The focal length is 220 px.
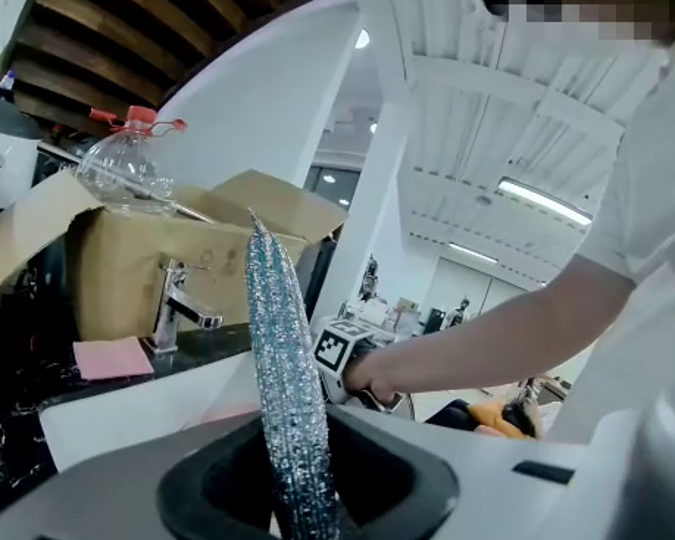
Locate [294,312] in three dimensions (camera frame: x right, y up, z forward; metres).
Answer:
(-0.016, -0.016, 0.080)

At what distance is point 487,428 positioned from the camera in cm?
95.2

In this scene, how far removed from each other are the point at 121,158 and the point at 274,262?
0.489 m

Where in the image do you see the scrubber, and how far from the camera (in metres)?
(286, 386), 0.066 metres

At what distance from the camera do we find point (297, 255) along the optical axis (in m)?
0.683

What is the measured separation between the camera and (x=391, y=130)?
5.762ft

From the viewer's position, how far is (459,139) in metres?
2.233

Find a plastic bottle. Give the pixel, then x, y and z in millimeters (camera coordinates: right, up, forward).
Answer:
(125,172), at (-395, 204, 297)

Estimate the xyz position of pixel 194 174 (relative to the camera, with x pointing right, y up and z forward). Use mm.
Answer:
(-874, 635, 1180)

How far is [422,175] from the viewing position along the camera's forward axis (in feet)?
10.832

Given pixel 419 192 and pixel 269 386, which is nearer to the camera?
pixel 269 386

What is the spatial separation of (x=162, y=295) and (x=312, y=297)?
1493 millimetres

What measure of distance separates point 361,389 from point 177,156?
6.034ft

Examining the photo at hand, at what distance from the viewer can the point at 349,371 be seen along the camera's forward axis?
1.031 feet

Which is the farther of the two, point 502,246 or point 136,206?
point 502,246

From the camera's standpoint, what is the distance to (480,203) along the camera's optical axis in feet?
8.736

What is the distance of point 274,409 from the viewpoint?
0.062 metres

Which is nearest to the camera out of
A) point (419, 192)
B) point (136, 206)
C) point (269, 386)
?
point (269, 386)

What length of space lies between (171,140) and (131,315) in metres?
1.810
